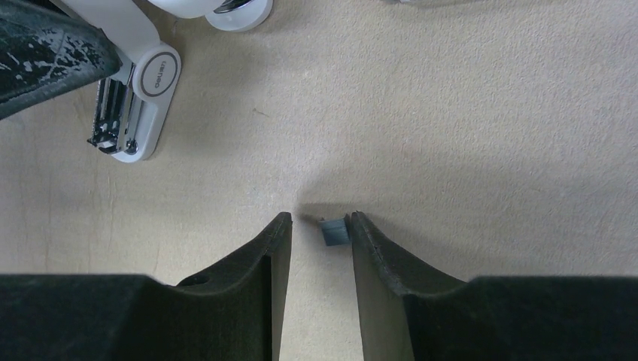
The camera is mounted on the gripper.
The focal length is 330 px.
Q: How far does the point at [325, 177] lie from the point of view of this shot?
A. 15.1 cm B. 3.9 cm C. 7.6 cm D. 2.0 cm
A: A.
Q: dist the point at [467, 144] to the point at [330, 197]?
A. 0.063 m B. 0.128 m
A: A.
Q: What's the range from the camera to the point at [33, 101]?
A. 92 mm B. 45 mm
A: A.
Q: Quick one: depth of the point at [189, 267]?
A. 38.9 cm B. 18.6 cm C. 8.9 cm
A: B.
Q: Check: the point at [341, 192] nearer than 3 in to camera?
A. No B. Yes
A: A.
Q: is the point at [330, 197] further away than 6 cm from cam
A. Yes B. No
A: A.
